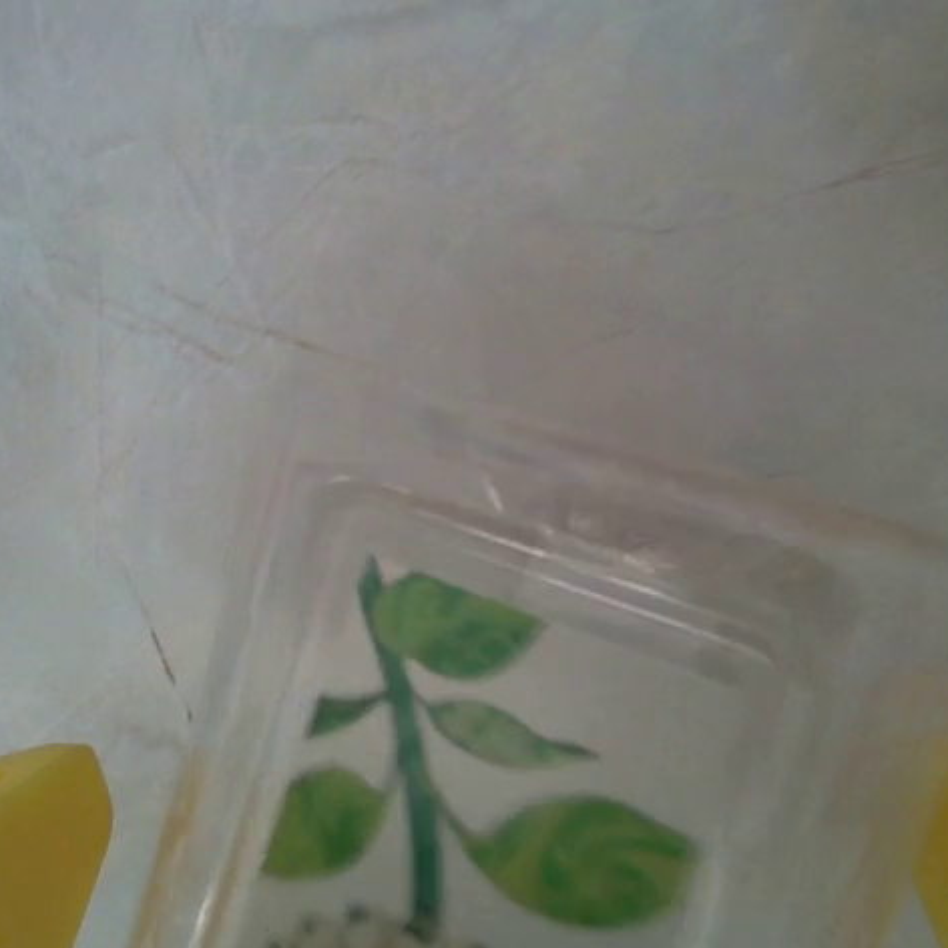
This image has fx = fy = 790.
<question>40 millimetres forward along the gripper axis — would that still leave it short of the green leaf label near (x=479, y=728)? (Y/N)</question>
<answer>N</answer>
